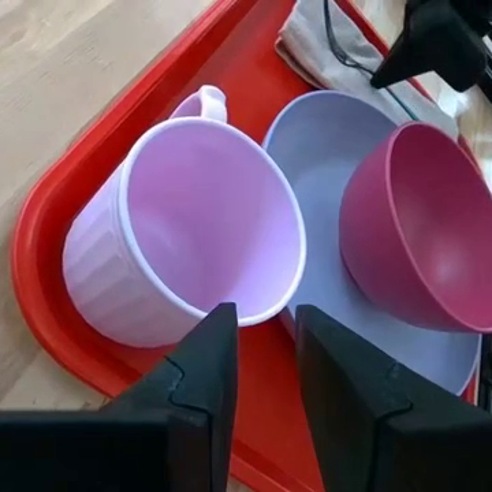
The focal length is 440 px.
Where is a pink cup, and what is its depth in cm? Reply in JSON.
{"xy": [190, 220], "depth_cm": 24.3}
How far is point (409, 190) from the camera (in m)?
0.357
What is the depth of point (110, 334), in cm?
20.1
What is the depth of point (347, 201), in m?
0.301
